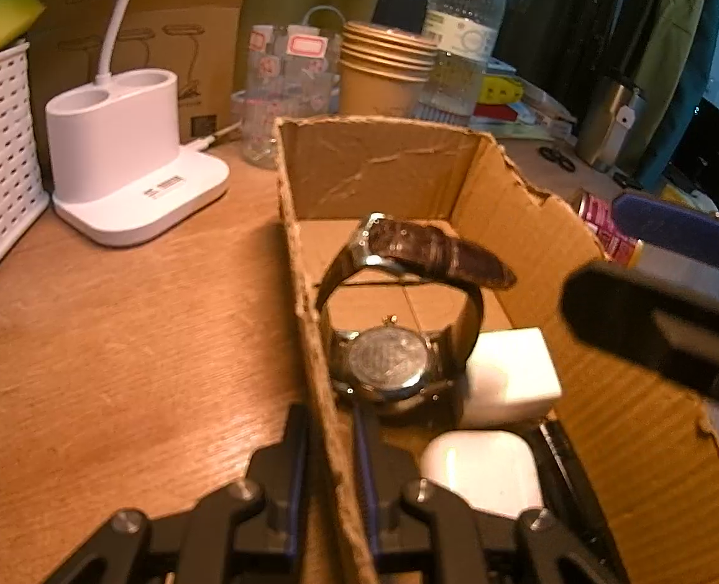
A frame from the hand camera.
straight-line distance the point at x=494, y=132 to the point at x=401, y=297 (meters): 0.381
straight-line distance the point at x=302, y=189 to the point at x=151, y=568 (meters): 0.190
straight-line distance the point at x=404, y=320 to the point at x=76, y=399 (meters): 0.149
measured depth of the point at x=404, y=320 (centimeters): 18.2
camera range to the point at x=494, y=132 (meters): 0.460
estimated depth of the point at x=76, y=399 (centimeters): 11.5
